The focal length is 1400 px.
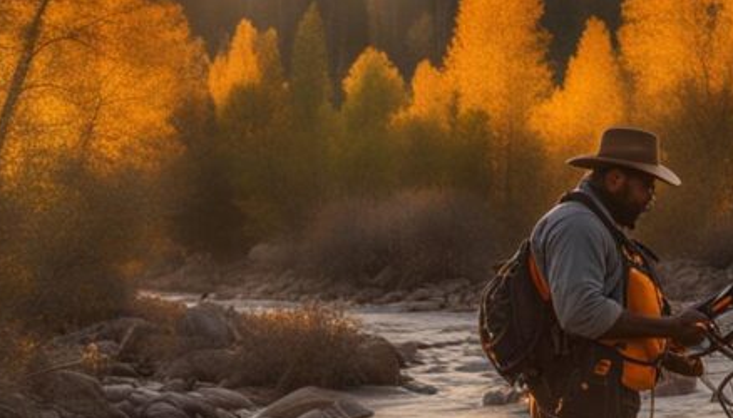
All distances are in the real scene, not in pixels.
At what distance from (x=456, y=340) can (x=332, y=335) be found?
758 cm

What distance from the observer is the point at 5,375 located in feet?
39.0

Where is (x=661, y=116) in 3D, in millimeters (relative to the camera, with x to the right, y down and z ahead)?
(8007, -2534, 37563)

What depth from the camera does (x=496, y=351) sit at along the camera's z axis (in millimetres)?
5785

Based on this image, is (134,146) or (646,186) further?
(134,146)

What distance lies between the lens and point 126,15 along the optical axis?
23.3m

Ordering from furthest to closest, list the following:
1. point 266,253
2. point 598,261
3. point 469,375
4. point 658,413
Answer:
point 266,253
point 469,375
point 658,413
point 598,261

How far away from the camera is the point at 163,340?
20430 mm

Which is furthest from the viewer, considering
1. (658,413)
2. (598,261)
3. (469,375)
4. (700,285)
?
(700,285)

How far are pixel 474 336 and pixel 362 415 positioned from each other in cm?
1062

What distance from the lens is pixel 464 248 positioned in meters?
37.3

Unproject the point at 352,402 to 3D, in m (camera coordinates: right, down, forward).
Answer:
(-0.16, 2.21, 15.96)

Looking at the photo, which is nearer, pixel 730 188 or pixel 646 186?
pixel 646 186

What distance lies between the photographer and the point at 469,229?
122ft

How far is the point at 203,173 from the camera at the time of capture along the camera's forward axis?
4957 centimetres

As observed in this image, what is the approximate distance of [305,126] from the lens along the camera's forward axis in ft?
168

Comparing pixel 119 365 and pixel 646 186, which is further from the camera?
pixel 119 365

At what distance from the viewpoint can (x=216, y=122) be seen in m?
50.5

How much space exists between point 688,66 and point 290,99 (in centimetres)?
1774

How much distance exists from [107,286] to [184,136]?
27837mm

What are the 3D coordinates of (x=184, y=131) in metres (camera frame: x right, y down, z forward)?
(-6.17, -2.64, 49.19)

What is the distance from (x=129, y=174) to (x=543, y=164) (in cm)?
2066

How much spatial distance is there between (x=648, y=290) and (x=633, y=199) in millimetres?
406
